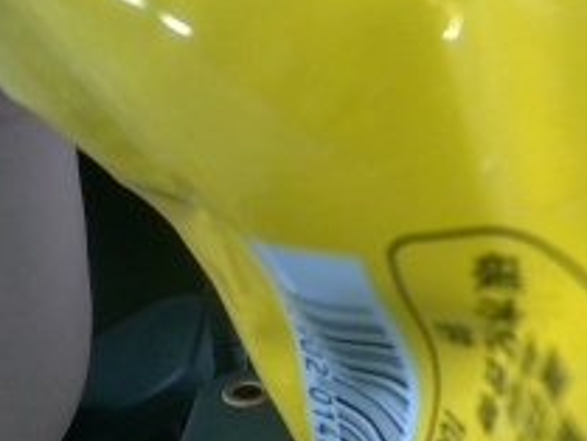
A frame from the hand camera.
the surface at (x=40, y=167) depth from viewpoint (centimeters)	19.4
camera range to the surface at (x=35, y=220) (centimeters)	20.0
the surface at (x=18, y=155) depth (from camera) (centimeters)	18.8
